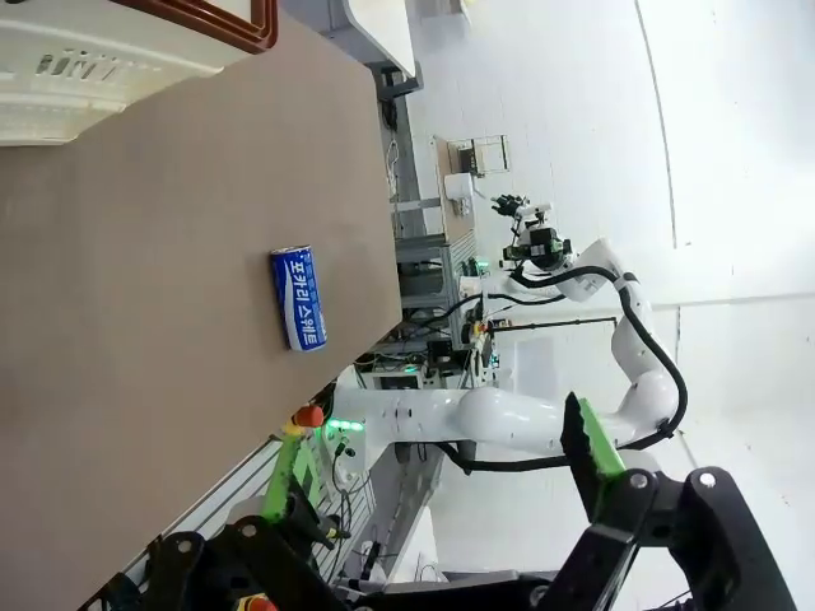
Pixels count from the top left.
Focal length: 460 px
What does the can measure across?
A) 5.2 cm
B) 10.9 cm
A) 5.2 cm
I'm curious how long the can is.
A) 8.5 cm
B) 13.4 cm
B) 13.4 cm
Which one is less deep in the scene, the can or the basket?
A) the basket
B) the can
A) the basket
